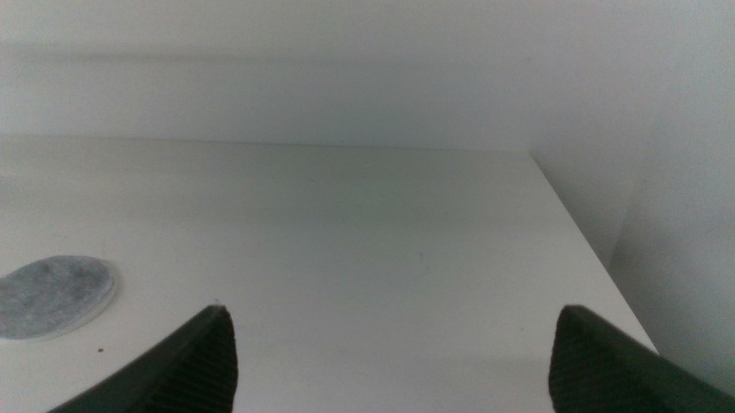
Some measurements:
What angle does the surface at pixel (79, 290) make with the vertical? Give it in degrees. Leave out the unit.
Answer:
89
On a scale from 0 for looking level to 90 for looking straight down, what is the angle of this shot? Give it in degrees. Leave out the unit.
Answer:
28
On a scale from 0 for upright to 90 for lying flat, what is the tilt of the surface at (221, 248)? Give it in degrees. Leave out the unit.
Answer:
90
